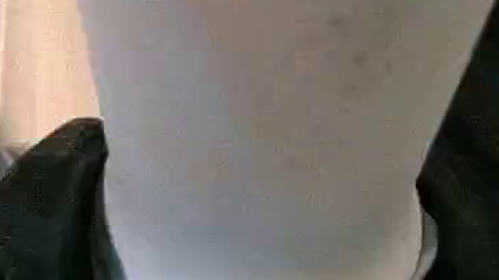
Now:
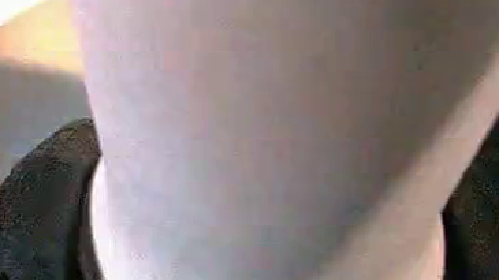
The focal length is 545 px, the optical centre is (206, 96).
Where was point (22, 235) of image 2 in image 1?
on the gripper
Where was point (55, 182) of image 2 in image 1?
on the gripper
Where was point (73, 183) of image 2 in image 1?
on the gripper
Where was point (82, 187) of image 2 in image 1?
on the gripper
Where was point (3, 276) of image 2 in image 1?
on the gripper
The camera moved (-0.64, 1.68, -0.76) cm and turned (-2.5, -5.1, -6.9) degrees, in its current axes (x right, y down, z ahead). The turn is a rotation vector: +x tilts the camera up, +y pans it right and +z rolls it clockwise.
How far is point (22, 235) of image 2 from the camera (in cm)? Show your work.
Match in image 1: it moves with the camera, so can't triangulate
Depth ~ 7.3 cm
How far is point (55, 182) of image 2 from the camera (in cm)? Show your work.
Match in image 1: it moves with the camera, so can't triangulate
Depth ~ 8.1 cm
